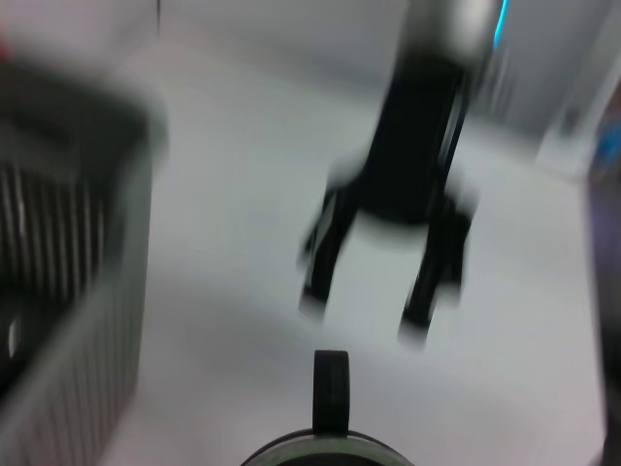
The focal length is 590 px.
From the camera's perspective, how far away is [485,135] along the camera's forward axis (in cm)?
84.1

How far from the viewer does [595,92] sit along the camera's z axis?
0.77 meters

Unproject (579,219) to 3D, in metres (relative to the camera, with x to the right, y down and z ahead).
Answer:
(0.344, -0.021, 0.744)

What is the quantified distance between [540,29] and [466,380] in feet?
1.51

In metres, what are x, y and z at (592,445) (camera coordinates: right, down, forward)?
(0.236, 0.171, 0.489)

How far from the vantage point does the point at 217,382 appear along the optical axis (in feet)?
1.53

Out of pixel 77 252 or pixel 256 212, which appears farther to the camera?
pixel 256 212

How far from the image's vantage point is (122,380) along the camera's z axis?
0.36 m

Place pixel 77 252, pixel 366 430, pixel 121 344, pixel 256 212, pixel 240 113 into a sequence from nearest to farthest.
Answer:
pixel 121 344, pixel 77 252, pixel 366 430, pixel 256 212, pixel 240 113

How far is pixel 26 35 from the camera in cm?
55.3

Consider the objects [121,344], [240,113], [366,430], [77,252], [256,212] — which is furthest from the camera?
[240,113]

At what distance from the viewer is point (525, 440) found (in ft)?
1.57

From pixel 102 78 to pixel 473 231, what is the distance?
0.47 metres

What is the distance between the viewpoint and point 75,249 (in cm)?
39.7

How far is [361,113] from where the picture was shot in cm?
82.6

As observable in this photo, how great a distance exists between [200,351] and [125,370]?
12.2 centimetres

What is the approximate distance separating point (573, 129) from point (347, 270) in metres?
0.43

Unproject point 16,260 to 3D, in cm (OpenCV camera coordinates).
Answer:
(-20.1, 1.7, 41.8)

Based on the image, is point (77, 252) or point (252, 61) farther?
point (252, 61)

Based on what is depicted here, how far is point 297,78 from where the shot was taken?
81.5cm

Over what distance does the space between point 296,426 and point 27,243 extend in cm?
23.3

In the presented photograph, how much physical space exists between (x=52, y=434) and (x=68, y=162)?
0.17 metres

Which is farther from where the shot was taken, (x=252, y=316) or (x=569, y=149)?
(x=569, y=149)
